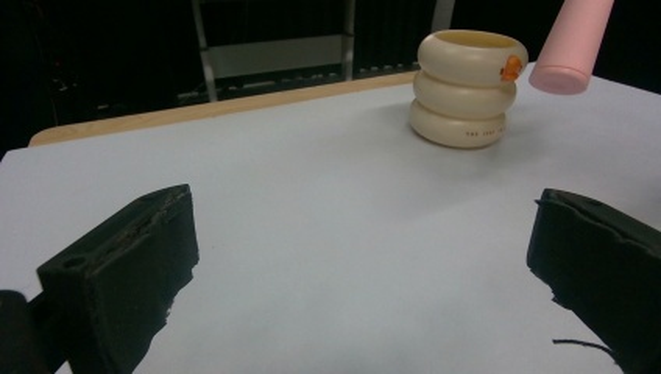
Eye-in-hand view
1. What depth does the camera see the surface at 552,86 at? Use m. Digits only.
0.207
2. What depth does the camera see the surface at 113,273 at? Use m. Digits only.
0.061
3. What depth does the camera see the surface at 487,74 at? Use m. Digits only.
0.300
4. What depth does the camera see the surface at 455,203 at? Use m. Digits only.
0.278
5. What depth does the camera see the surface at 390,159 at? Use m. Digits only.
0.332
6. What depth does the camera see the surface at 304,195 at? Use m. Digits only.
0.283
